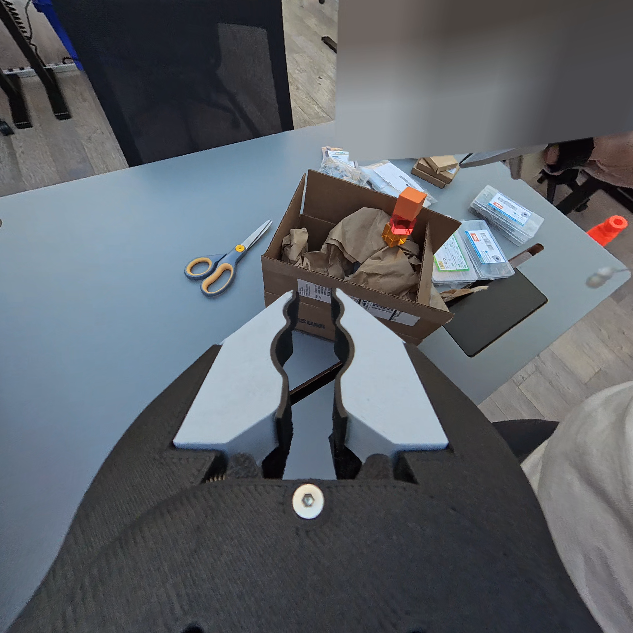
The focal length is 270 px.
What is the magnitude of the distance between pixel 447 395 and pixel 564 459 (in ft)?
0.94

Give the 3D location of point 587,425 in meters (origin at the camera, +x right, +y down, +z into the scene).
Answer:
(0.249, 0.100, 0.244)

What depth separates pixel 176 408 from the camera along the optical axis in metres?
0.07

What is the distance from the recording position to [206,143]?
0.71 m

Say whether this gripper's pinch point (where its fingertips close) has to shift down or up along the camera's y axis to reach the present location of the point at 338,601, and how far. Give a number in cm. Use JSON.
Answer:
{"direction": "down", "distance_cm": 5.6}

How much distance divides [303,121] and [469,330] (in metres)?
2.15

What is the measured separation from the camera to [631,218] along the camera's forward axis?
2.01 metres

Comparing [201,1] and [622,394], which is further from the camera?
[201,1]

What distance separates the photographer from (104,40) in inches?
20.28

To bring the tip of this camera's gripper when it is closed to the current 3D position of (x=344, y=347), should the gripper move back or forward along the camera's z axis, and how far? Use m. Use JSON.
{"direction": "back", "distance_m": 0.051}

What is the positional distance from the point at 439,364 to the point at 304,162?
550 millimetres

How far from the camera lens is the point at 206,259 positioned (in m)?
0.48

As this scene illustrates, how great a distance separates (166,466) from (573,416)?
37.5cm

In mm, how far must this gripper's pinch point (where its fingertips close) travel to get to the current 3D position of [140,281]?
431

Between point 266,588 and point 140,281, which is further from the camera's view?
point 140,281

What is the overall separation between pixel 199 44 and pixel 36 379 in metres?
0.73

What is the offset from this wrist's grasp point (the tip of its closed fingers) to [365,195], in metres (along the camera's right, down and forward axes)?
(0.071, -0.157, 0.224)

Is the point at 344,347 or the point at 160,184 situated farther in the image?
the point at 160,184

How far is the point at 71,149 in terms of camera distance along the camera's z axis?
157.6 centimetres

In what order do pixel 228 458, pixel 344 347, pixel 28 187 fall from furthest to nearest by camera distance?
pixel 28 187, pixel 344 347, pixel 228 458

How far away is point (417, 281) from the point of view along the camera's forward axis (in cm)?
36.6

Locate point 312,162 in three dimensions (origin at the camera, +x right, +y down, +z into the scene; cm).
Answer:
(-0.9, -37.7, 64.9)

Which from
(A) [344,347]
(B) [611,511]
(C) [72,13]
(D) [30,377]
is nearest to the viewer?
(A) [344,347]

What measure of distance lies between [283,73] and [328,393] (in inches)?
32.24

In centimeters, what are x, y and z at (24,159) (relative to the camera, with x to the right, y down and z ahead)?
(-164.9, -89.0, 150.2)

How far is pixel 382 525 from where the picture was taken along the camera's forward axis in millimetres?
47

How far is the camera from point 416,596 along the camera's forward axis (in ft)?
0.13
